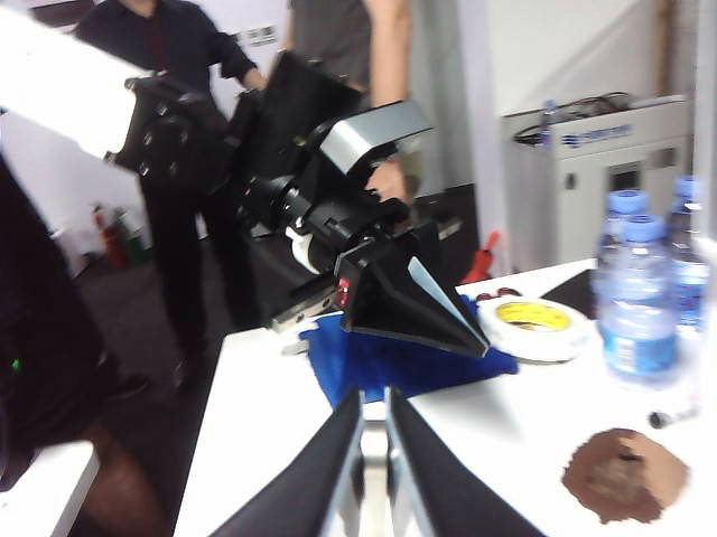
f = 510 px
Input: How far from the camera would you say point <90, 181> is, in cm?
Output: Looks like 345.0cm.
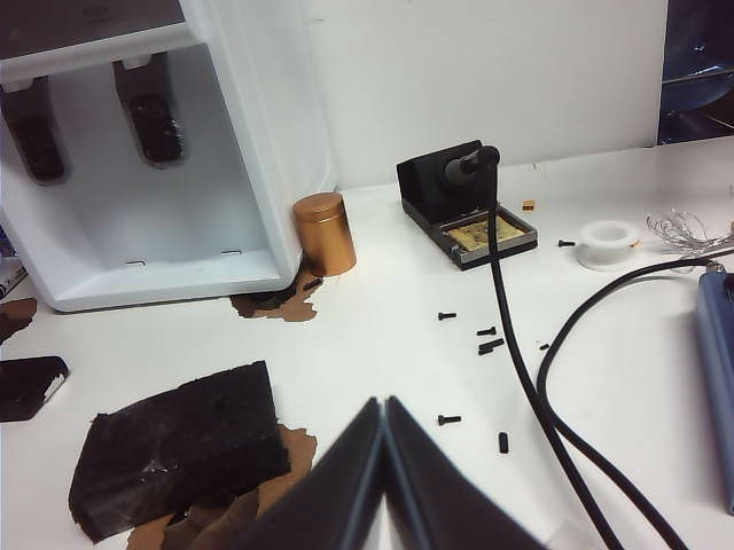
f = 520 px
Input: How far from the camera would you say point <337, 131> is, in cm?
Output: Looks like 62.9cm.
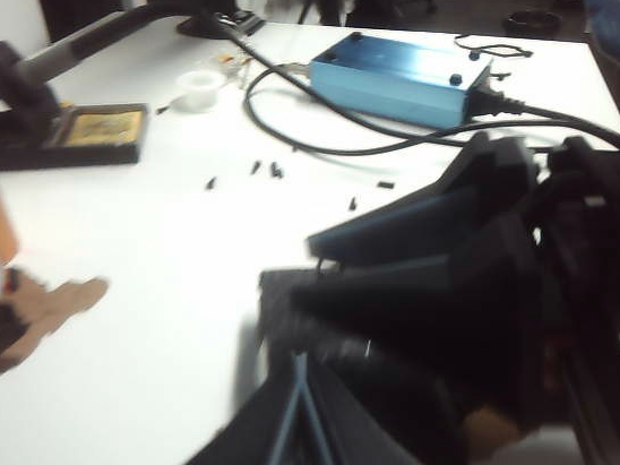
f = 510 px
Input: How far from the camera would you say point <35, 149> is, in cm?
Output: Looks like 37.1cm.
